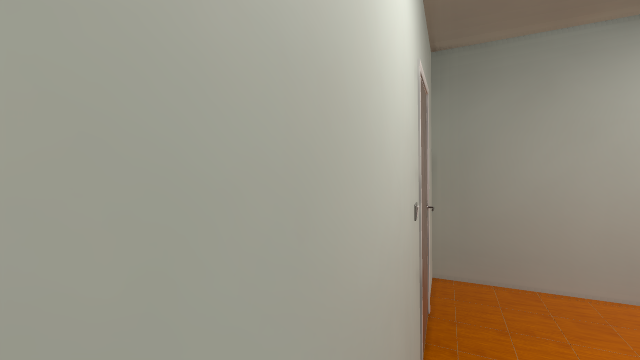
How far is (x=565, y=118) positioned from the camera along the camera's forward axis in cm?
262.3

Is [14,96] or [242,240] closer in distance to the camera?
[14,96]

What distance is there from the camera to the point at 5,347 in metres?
0.10

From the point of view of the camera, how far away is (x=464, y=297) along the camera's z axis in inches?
110.46

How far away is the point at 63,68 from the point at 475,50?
3.51 m

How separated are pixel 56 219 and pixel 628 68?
12.395 feet

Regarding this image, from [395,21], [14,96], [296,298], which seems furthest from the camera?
[395,21]

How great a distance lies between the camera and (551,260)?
9.112 ft

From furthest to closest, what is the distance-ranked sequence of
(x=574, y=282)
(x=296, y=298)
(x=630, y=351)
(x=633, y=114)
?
(x=574, y=282) → (x=633, y=114) → (x=630, y=351) → (x=296, y=298)

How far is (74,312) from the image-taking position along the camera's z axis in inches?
4.86

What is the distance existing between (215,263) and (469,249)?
3.45 meters

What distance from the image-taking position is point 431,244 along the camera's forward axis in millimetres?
3125

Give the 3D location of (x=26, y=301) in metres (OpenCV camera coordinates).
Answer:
(-0.117, 0.049, 0.109)

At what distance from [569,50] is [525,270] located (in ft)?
7.20

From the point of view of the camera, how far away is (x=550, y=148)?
2.69m

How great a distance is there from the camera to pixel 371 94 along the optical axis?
2.020 feet

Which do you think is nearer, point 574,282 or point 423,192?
point 423,192

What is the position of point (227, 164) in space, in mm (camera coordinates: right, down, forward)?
(-71, -12, 210)

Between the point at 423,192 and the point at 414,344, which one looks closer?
the point at 414,344

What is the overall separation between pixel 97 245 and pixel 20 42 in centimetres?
9.0

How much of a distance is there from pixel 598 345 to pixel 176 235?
313.0 centimetres

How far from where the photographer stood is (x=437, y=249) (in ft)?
10.57

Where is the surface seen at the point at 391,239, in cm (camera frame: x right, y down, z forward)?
(21.9, 18.2, 83.9)
